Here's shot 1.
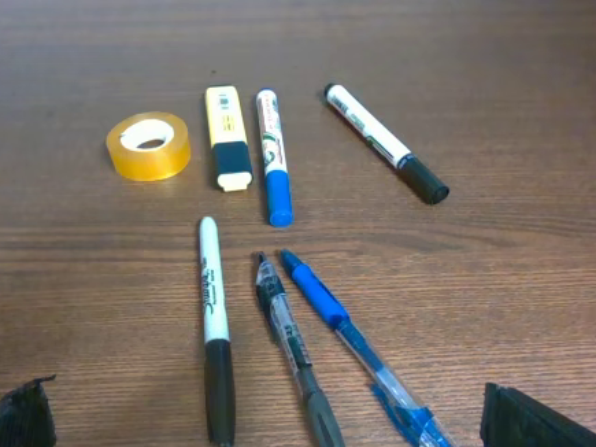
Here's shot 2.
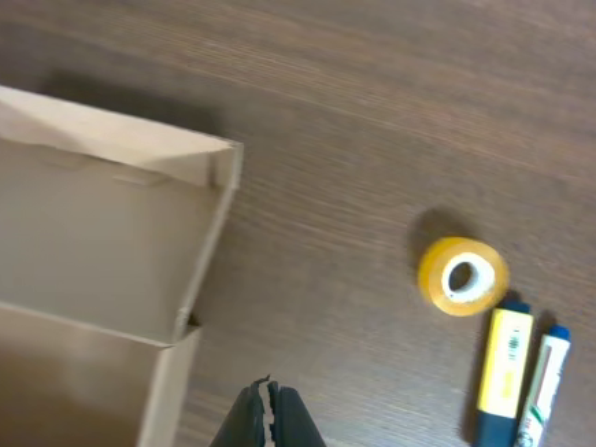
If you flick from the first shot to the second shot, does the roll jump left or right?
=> right
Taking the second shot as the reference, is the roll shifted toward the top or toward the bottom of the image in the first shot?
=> toward the top
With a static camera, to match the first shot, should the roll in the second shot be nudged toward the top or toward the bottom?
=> toward the top
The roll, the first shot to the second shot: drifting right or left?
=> right
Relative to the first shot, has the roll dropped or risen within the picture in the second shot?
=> dropped
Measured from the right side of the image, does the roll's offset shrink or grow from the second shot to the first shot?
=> grow
